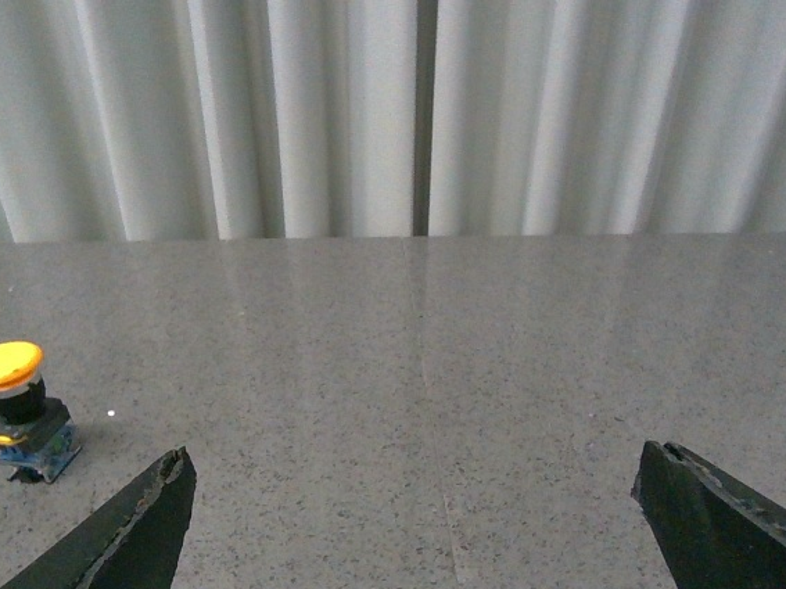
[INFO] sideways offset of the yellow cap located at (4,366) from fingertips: left: 0.19 m
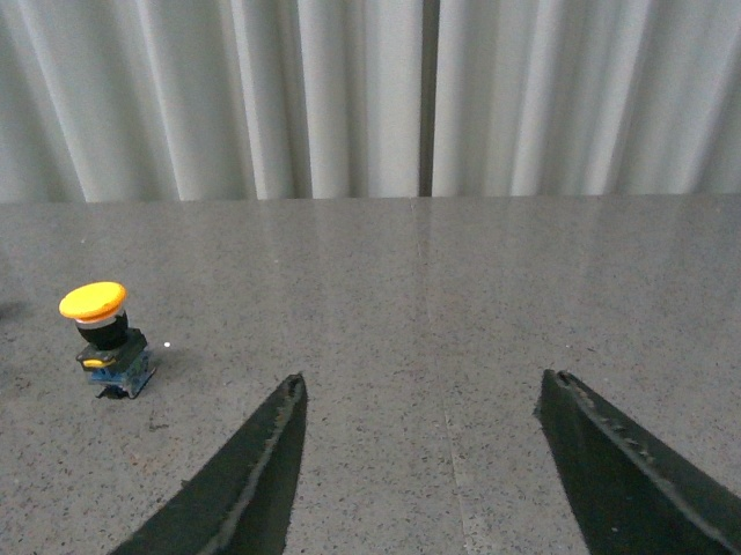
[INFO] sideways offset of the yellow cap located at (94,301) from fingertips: left: 0.18 m
